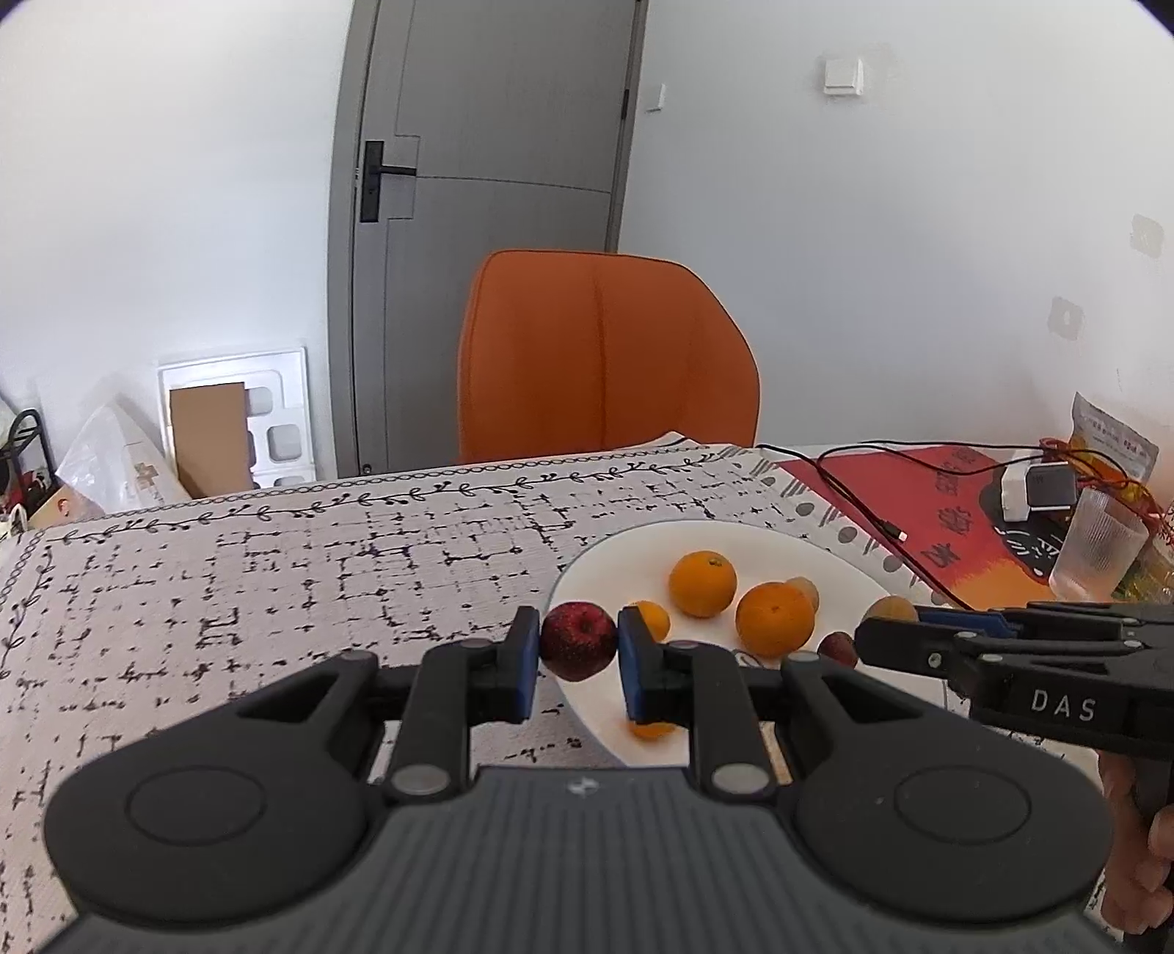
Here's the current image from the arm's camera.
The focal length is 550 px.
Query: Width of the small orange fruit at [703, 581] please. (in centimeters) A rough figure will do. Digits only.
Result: 4
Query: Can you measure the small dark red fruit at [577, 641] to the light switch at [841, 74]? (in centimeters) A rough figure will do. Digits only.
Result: 117
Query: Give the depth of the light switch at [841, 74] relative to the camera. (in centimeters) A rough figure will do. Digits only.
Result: 75
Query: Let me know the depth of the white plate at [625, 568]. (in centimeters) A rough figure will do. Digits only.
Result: 30
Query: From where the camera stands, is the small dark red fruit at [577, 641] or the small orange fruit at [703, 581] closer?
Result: small dark red fruit
